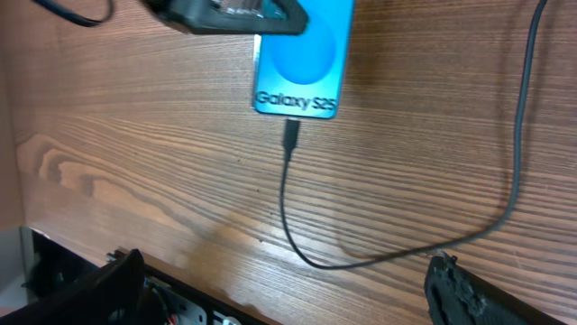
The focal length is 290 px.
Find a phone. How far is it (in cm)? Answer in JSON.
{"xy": [299, 61], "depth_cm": 21.7}
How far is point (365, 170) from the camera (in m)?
0.276
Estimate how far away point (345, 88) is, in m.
0.275
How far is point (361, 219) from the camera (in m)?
0.285
